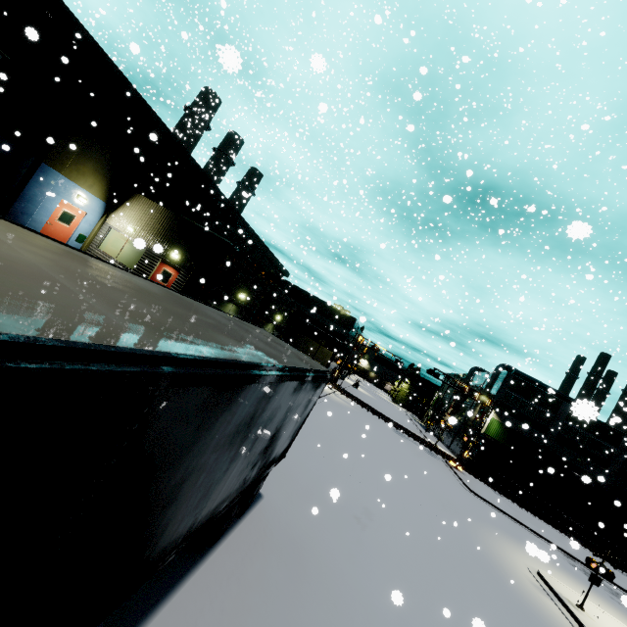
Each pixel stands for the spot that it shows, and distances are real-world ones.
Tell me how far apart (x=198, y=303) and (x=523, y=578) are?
19518 mm

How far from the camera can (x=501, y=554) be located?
1631 cm

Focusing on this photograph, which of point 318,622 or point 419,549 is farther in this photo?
point 419,549

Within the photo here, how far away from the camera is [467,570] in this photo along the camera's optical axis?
12.0 m

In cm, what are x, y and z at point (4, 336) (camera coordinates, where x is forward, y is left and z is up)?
(105, 104, -8)

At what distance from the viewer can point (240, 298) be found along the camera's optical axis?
68.3ft

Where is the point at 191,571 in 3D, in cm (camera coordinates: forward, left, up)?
(547, 213, -450)

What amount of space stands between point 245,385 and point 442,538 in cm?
1523

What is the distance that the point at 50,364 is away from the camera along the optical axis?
4.09 feet

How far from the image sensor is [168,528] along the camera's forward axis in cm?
342

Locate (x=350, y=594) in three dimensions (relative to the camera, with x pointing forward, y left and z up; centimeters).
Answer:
(718, -84, -642)

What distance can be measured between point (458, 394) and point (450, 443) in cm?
1065

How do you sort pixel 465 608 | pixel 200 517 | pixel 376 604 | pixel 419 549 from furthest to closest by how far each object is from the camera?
pixel 419 549
pixel 465 608
pixel 376 604
pixel 200 517

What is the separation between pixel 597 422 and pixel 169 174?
192 ft

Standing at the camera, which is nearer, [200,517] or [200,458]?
[200,458]

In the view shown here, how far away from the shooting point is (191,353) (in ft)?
7.55

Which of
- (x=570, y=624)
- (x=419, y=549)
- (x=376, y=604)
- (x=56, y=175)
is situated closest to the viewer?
(x=376, y=604)

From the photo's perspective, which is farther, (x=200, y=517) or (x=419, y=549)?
(x=419, y=549)

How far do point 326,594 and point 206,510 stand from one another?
14.5 feet

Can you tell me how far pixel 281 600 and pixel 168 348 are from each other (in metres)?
6.52

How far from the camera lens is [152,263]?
17359mm

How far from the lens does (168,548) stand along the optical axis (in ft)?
12.4

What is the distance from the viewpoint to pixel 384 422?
39906 mm
